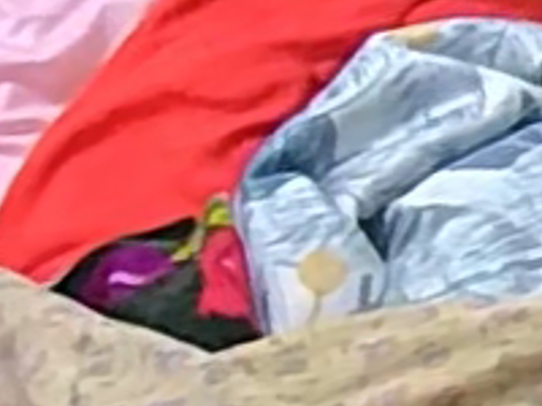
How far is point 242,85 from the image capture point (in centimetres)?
70.2

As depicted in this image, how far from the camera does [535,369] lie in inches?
19.22

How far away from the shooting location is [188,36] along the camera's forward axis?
74.6 centimetres

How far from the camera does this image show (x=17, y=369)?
0.524 m

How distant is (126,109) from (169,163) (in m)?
0.031

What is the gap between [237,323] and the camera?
0.511 m

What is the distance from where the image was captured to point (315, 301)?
50.9cm

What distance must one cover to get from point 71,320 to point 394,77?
159 millimetres

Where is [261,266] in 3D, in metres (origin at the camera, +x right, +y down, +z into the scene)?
(-0.003, 0.021, 0.524)

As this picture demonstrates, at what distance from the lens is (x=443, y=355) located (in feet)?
1.600

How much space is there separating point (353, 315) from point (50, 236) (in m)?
0.227

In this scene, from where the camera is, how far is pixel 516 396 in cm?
48.6

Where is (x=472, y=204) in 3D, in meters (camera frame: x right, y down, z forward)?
(0.068, 0.000, 0.541)

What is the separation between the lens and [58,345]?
0.513m

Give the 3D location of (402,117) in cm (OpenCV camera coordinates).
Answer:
(4.8, -3.1, 58.8)

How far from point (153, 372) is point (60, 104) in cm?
27.4
